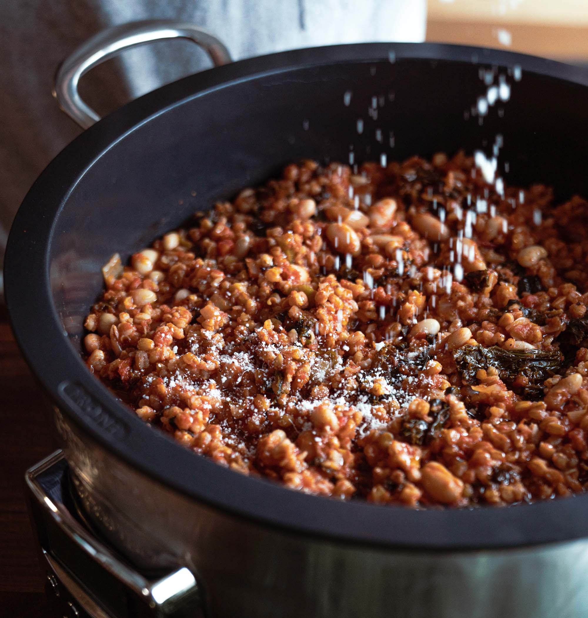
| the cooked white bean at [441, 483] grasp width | 0.011 m. |
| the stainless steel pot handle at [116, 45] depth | 0.456 m. |
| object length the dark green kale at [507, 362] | 0.045 m. |
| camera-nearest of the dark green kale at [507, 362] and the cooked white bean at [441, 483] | The cooked white bean. |
